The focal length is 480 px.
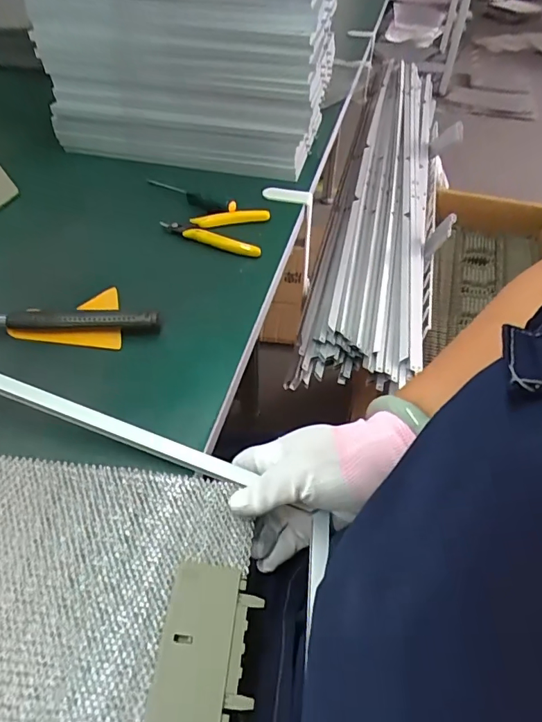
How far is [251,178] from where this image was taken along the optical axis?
24.30 inches

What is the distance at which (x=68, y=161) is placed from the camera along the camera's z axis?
2.147 feet

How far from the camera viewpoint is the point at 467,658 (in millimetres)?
153

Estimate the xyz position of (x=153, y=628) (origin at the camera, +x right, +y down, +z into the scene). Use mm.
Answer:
(-70, 159, 284)

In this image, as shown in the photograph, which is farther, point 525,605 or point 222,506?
point 222,506

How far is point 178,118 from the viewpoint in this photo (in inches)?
24.03

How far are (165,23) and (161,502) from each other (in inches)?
21.73

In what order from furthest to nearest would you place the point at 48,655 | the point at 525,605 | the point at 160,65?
the point at 160,65, the point at 48,655, the point at 525,605

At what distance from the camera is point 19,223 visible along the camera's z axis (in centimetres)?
57.9

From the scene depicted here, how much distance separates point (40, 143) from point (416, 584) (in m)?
0.697

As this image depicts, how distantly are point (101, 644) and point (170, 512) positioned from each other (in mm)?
84

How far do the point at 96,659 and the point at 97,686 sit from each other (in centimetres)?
1.3

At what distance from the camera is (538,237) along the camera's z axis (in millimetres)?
982

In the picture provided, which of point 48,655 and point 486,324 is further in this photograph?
point 486,324

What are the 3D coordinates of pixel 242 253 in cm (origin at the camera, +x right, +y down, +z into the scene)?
(-3.1, -11.6, 51.6)

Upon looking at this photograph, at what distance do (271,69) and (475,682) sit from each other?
56.9 centimetres

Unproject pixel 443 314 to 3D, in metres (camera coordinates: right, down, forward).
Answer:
(0.322, -0.087, 0.889)

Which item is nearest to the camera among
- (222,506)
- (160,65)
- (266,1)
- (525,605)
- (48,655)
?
(525,605)

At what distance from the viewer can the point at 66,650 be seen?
0.902ft

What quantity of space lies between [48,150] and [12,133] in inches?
1.75

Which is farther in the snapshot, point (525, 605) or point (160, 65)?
point (160, 65)

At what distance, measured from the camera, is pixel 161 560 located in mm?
309

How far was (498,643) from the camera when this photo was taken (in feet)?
0.481
